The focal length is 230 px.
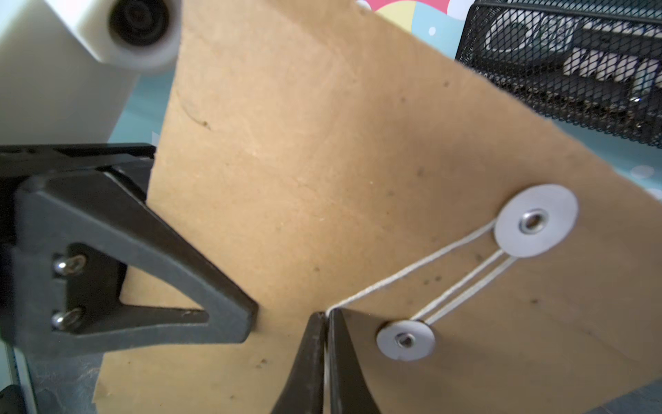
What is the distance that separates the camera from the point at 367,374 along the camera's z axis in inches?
4.07

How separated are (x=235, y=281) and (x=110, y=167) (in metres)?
0.068

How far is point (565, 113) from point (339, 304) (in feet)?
0.936

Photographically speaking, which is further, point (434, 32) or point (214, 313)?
point (434, 32)

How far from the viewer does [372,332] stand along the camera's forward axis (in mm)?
93

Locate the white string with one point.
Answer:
(408, 270)

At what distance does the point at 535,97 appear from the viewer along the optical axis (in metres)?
0.230

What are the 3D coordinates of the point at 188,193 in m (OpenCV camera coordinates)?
(-0.048, -0.002, 0.081)

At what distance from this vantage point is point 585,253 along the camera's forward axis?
0.238 feet

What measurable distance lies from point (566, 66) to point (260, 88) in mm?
302

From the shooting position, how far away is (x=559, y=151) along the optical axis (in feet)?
0.207

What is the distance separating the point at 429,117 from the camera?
0.064m

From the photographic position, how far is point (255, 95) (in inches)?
2.64

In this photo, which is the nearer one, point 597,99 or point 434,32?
point 597,99

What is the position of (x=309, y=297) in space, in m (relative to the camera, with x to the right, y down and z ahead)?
(-0.006, 0.035, 0.090)

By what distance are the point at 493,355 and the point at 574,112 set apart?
0.248 m

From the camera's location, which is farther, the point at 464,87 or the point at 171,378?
the point at 171,378

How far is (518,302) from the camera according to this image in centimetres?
8.3
